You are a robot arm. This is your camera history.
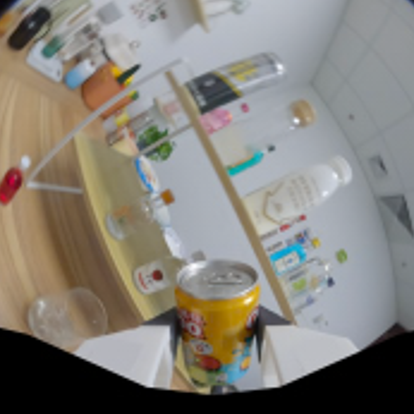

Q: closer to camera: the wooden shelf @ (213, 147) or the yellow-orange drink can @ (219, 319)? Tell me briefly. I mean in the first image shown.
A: I'd say the yellow-orange drink can.
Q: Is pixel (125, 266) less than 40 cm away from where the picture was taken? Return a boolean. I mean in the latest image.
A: True
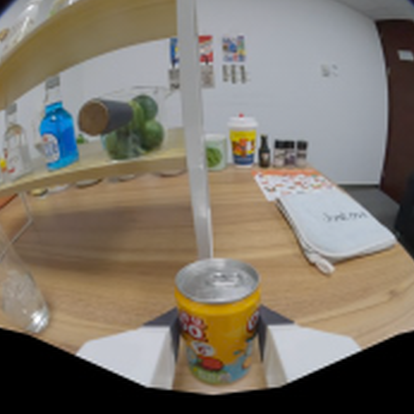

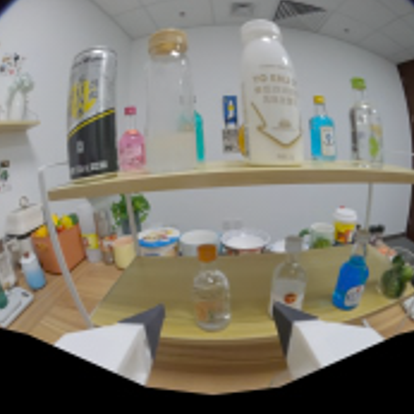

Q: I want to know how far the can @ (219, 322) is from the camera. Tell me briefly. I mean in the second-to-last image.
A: Its depth is about 9.0 cm.
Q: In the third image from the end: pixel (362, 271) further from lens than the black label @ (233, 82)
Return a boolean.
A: True
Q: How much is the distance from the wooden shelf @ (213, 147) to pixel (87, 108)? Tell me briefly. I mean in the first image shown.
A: 67.1 cm
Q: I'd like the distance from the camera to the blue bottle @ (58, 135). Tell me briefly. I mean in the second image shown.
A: The depth is 15.1 cm.
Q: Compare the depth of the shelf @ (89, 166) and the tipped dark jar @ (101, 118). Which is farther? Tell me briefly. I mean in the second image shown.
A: The more distant is the shelf.
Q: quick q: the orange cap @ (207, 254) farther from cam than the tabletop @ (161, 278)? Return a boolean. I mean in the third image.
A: False
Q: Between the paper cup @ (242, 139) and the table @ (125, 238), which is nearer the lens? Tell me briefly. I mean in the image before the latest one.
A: The table is closest.
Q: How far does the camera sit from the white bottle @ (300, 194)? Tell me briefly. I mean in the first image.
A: Roughly 21.9 cm.
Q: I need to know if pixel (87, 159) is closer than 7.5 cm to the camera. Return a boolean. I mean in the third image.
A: False
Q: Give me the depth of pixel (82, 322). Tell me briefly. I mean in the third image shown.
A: The depth is 38.1 cm.
